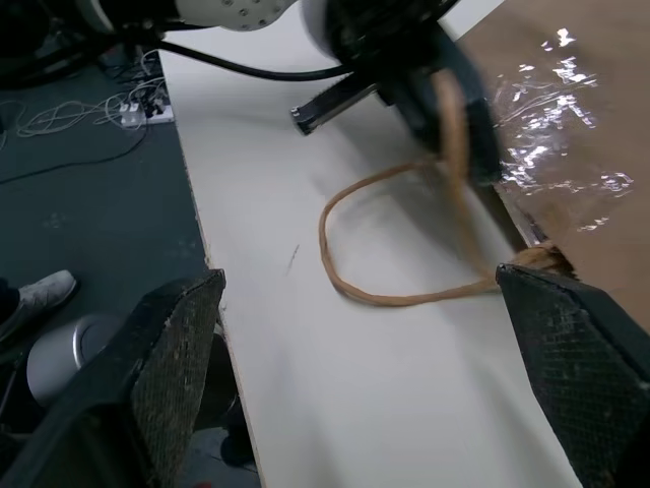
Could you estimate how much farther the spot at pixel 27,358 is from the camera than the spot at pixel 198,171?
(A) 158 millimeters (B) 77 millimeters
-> B
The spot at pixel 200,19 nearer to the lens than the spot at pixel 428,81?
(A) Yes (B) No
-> B
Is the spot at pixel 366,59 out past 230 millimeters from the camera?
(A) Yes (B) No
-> B
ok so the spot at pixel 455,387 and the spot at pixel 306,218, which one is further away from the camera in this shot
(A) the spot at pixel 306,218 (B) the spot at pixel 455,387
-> A
